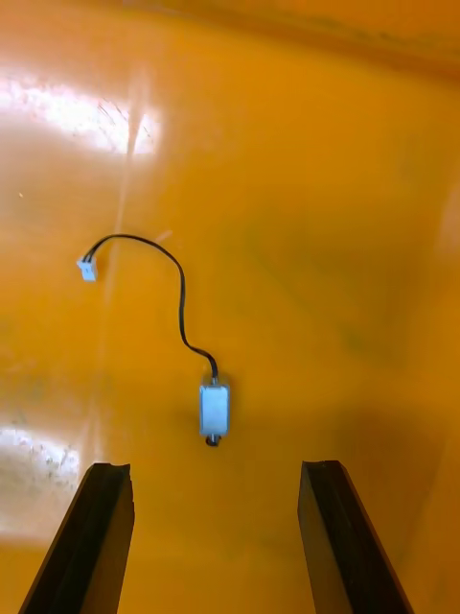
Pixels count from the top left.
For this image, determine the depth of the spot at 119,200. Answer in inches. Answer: ~5 inches
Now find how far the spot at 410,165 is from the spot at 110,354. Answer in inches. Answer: ~5 inches
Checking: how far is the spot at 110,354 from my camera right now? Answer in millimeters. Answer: ~145 millimeters
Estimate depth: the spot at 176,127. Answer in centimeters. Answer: ~13 centimeters
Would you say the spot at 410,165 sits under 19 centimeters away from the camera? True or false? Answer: true
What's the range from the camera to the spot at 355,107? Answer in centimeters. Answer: ~13 centimeters
